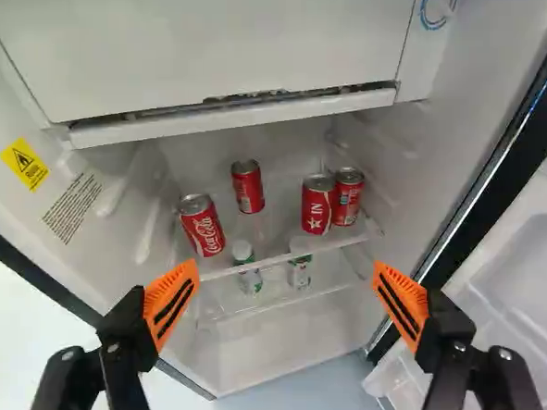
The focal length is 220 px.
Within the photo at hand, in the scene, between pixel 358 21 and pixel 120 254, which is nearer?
pixel 358 21

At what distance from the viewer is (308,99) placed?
24.0 cm

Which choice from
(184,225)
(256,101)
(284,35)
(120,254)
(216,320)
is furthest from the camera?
(216,320)

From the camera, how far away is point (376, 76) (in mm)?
236

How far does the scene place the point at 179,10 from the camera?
0.17 metres

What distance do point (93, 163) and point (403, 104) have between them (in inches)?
15.33

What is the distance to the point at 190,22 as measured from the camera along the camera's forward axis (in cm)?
17.5

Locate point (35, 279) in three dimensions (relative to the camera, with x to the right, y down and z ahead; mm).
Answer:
(-199, 63, 187)

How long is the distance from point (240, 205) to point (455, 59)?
391mm

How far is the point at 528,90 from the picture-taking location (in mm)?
174

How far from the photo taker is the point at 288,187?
1.996ft

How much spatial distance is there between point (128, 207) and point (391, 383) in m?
0.55

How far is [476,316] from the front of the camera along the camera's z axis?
201 millimetres

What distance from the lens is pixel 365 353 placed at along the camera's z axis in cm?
58.4

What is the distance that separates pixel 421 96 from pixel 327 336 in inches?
24.38

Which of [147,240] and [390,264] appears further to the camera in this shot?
[390,264]

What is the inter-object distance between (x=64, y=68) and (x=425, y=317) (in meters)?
0.29

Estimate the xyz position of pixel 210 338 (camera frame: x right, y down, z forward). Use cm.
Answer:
(-15.9, 33.9, 54.9)

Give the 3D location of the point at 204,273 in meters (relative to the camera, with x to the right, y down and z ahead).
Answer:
(-0.129, 0.129, 0.412)

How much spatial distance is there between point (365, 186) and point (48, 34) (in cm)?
44.2

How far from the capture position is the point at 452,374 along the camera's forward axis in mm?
83

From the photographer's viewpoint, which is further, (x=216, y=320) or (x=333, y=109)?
(x=216, y=320)

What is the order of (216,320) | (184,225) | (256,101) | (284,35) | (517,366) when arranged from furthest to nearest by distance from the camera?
(216,320)
(184,225)
(256,101)
(284,35)
(517,366)
